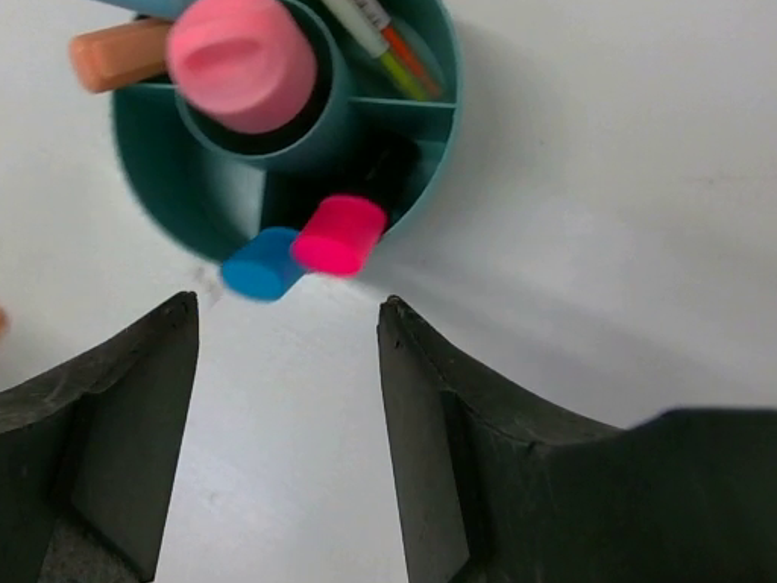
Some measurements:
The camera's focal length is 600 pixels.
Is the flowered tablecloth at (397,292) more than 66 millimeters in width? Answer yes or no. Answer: I can't see the flowered tablecloth here.
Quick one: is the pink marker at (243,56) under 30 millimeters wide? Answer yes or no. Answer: No
